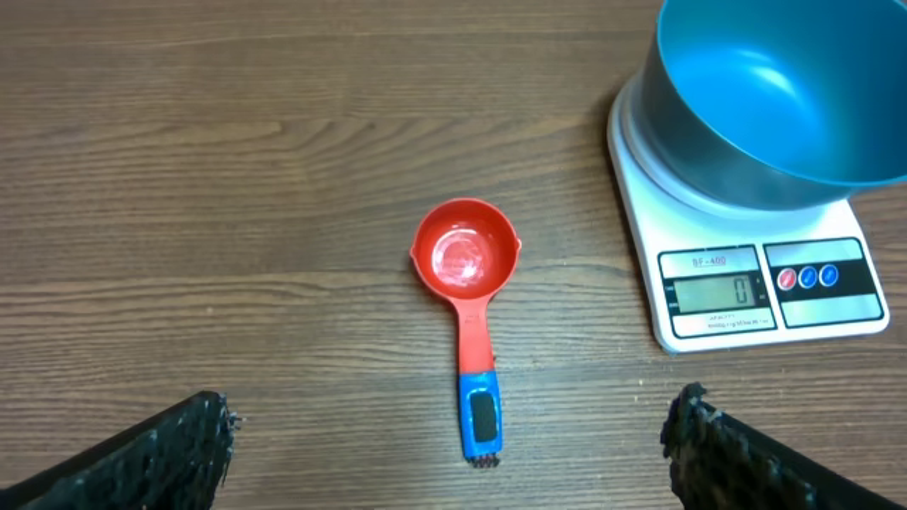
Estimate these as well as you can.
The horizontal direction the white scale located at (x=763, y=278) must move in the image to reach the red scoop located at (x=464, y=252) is left.
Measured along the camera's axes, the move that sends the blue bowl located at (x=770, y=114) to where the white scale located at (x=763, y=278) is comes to 2.2 cm left, 11.4 cm down and 2.5 cm back.
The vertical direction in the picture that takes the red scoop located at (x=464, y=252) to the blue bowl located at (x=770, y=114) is up.
